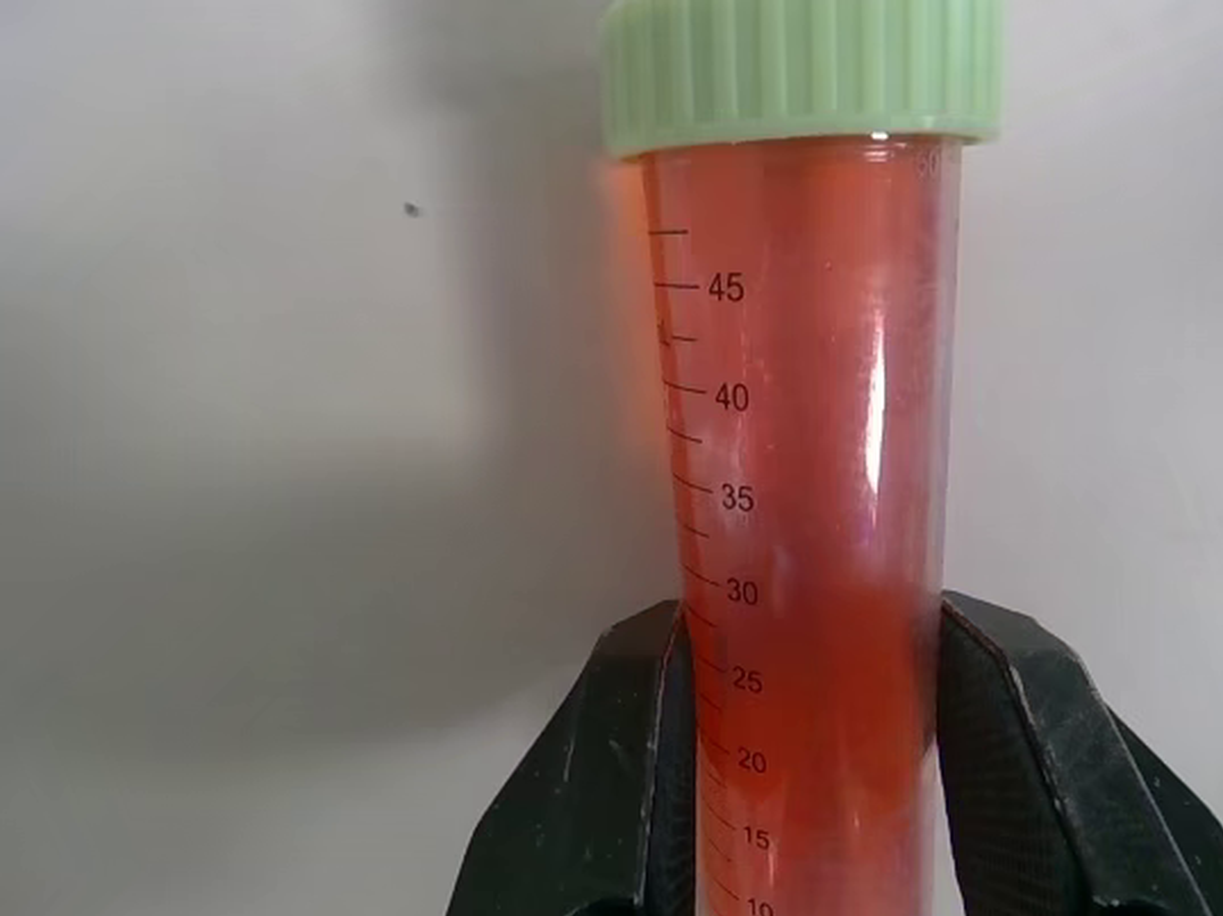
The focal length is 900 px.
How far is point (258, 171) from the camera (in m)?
0.085
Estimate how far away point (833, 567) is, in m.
0.086
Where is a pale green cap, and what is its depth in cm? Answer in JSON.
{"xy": [699, 69], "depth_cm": 7.0}
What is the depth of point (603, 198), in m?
0.091
